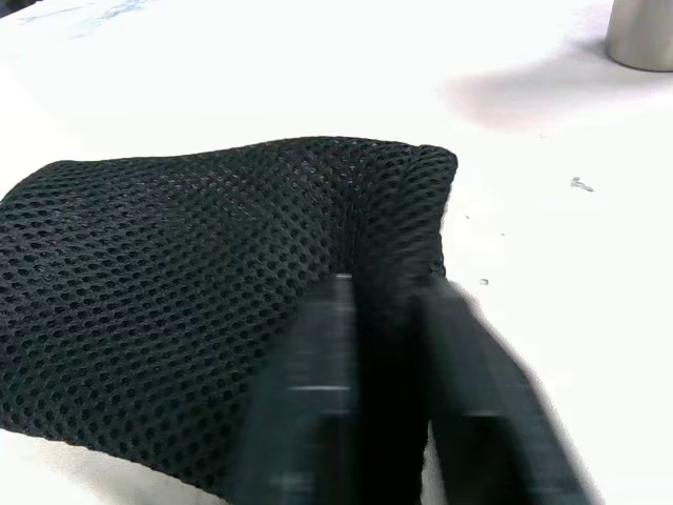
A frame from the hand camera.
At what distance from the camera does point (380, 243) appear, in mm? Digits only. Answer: 102
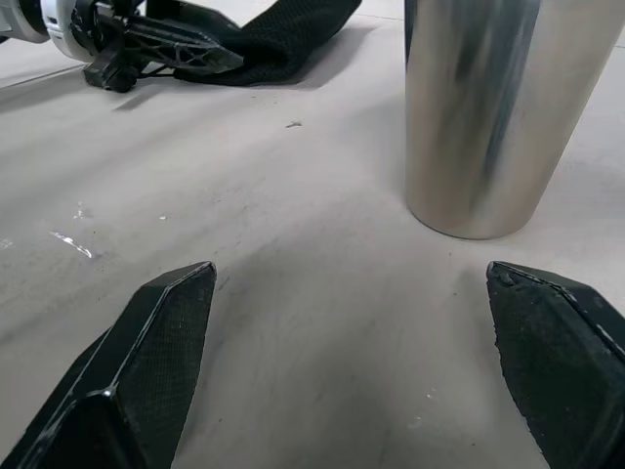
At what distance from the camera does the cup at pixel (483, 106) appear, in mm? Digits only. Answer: 97
